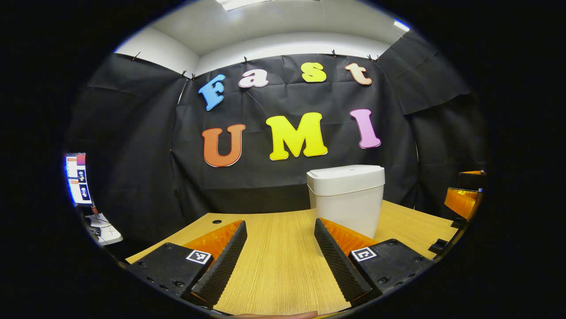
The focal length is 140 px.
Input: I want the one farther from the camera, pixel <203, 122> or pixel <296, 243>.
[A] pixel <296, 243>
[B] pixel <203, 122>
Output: B
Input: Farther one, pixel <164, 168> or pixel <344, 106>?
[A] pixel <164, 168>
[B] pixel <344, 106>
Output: B
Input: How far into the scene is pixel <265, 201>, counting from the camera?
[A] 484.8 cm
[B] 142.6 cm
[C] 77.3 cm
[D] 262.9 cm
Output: C
